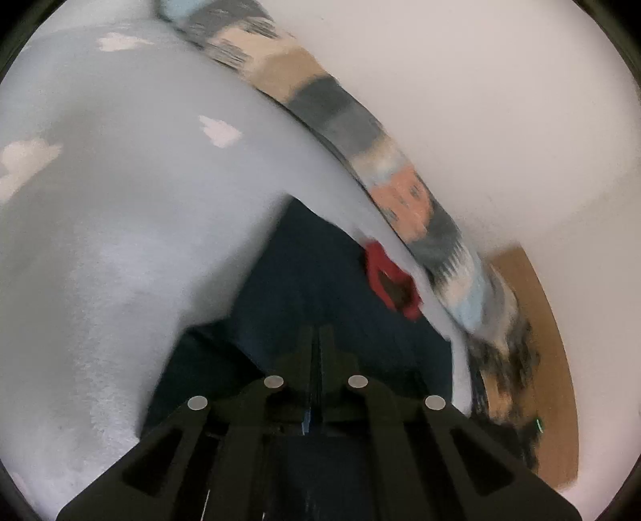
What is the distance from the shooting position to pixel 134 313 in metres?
0.16

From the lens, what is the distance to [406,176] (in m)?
0.61

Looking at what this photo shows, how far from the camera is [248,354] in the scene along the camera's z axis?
0.603 ft

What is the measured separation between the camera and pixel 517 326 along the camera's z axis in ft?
2.32

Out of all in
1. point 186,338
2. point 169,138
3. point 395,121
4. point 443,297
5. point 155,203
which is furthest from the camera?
point 395,121

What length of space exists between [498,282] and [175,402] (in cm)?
109.2

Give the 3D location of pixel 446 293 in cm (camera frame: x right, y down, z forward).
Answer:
(40.6, 7.5, 70.5)

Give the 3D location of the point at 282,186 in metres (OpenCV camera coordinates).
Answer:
(-0.058, -0.134, 0.383)

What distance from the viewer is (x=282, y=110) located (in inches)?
20.36

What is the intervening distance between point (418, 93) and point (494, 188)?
24.25 inches

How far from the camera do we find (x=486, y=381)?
65.4 centimetres

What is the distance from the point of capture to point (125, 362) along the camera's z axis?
13.8cm

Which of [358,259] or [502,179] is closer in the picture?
[358,259]

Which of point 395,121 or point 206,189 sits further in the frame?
point 395,121

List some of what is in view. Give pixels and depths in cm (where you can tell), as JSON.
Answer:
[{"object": "patterned blanket", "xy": [359, 139], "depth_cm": 52.9}, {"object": "pale blue bedsheet", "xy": [120, 201], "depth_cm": 18.0}, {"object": "navy garment", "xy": [312, 273], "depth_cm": 31.2}, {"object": "plain white wall", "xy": [500, 100]}]

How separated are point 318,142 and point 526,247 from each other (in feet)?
4.79

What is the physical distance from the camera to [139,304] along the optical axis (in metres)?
0.17

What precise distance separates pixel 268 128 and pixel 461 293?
72.7 cm
